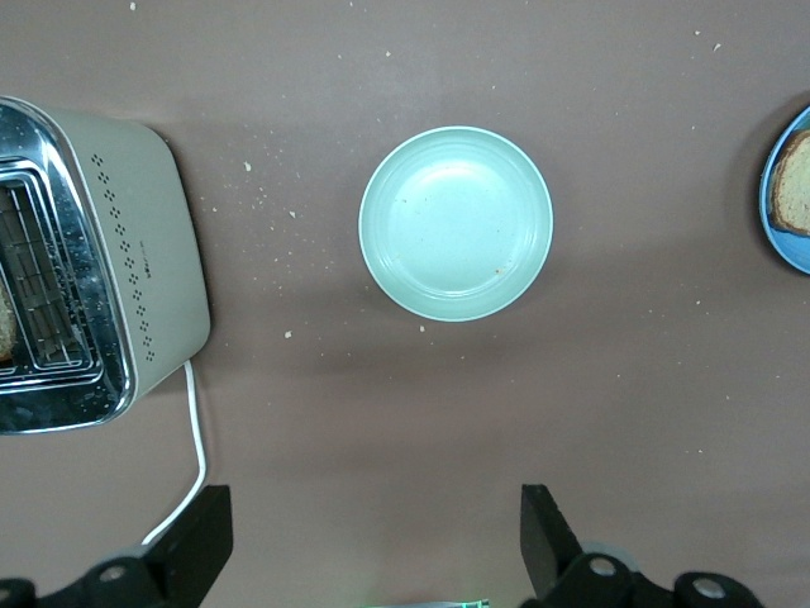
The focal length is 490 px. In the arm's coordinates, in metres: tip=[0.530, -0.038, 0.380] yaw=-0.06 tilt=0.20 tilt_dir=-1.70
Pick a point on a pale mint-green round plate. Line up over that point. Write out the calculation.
Pale mint-green round plate: pixel (457, 218)
Where the gripper would land: (403, 264)
Error right in the image ≈ 0.058 m
Error up in the image ≈ 0.049 m
Image right, in the arm's axes = (cos(yaw), sin(yaw)) = (cos(-0.06), sin(-0.06)) = (0.998, -0.060)
Image up, in the arm's axes = (-sin(yaw), cos(yaw)) = (0.060, 0.998)
Move = error right × image right + error up × image up = 0.058 × (0.998, -0.060) + 0.049 × (0.060, 0.998) = (0.061, 0.045) m
Goal = tip + move = (0.530, -0.038) + (0.061, 0.045) = (0.591, 0.007) m
Distance to move = √(0.061² + 0.045²) = 0.076 m
Lined up before the move (within 0.02 m)? 0.076 ≥ 0.02, so no
